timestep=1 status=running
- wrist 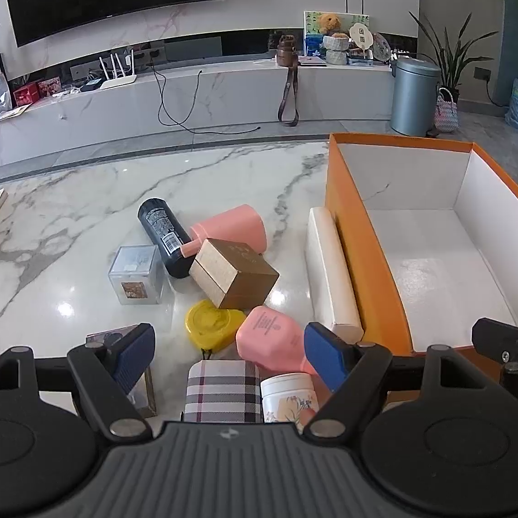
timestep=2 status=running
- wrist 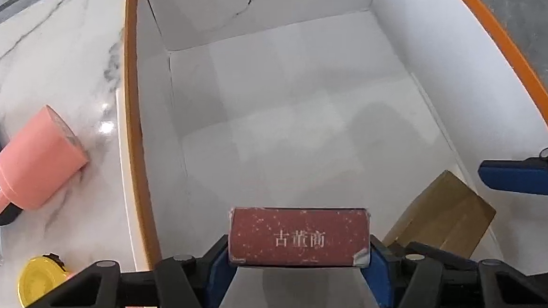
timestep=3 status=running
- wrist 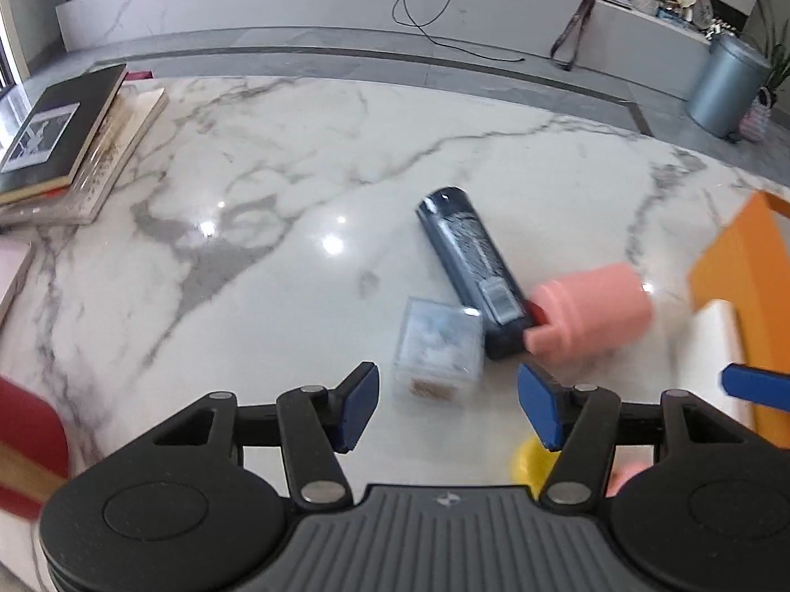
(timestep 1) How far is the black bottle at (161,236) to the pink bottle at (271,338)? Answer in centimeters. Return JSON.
{"value_cm": 18.9}

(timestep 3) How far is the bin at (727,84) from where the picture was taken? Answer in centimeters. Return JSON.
{"value_cm": 121.9}

